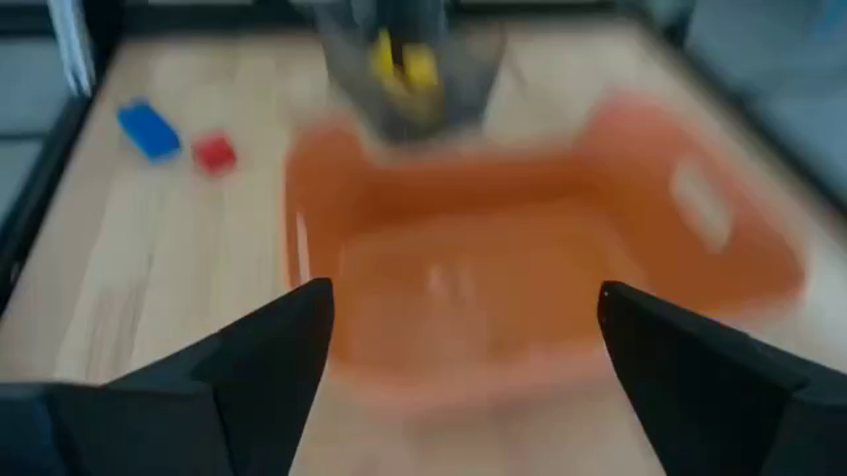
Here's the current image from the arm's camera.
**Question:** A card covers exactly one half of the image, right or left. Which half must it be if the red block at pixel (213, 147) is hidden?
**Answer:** left

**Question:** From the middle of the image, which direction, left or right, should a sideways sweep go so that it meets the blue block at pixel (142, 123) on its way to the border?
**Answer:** left

